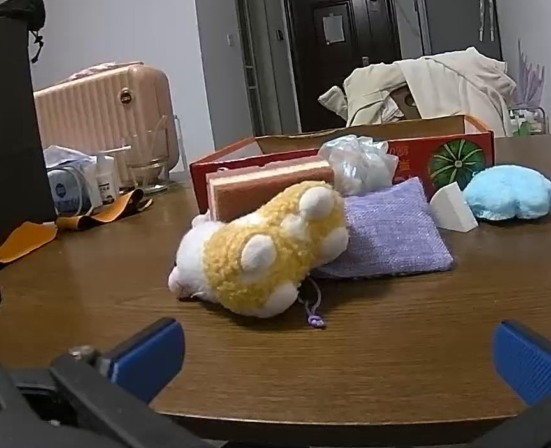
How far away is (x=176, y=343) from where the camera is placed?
0.413 ft

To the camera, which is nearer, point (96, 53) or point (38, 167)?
point (38, 167)

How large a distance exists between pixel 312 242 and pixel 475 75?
1.20 m

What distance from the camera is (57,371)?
8.4 centimetres

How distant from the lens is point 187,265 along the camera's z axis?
1.049 ft

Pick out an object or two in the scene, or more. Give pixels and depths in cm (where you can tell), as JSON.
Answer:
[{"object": "white wedge sponge", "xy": [451, 209], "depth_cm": 38.3}, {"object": "pink sponge block", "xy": [270, 185]}, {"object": "purple woven pouch", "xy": [391, 239], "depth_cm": 32.3}, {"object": "open red box", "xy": [461, 150], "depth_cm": 44.1}, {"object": "crinkled mesh puff", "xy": [359, 163]}, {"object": "yellow-and-white plush sheep", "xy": [270, 255], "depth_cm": 27.3}]

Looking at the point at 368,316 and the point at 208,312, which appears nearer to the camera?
the point at 368,316

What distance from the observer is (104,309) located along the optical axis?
1.151ft

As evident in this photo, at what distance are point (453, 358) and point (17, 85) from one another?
2.184 feet

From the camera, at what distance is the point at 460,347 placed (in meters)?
0.22

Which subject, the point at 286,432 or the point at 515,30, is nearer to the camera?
the point at 286,432

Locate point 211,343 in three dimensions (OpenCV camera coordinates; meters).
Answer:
(-0.039, 0.070, 0.275)

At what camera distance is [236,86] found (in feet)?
11.82

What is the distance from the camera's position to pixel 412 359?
22.1cm

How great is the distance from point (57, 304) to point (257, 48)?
14.052 feet

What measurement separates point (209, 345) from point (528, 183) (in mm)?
298

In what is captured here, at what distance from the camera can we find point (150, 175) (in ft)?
2.67

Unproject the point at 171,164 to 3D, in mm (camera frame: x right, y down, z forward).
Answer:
(-217, -121, 970)
